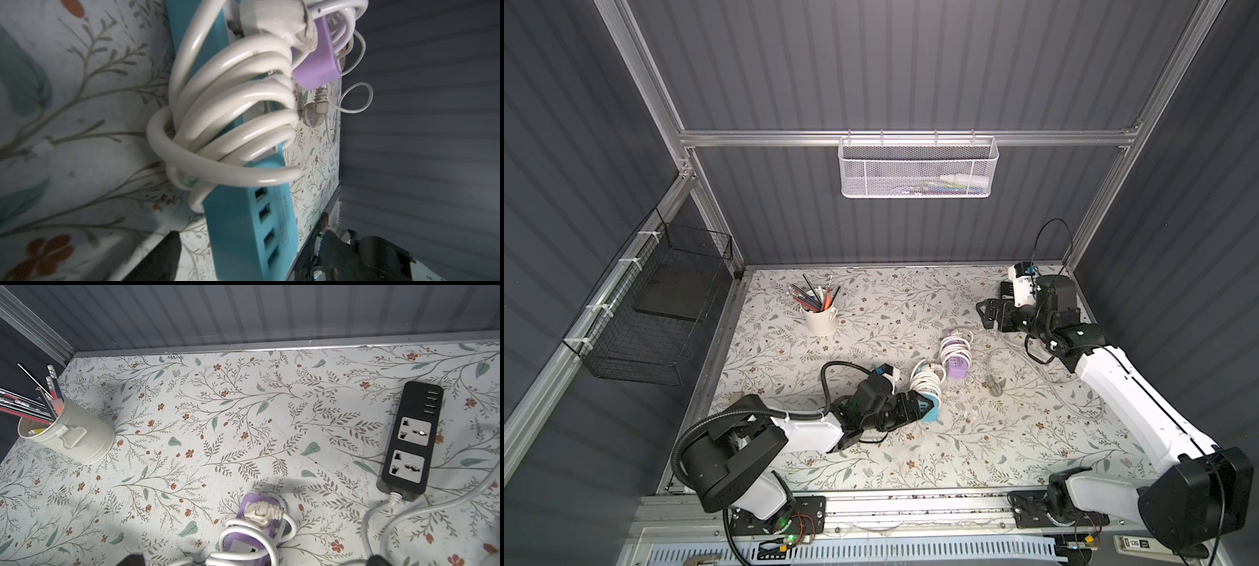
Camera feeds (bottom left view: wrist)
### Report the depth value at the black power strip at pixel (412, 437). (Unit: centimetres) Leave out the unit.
30

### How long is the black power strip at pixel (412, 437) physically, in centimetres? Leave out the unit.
16

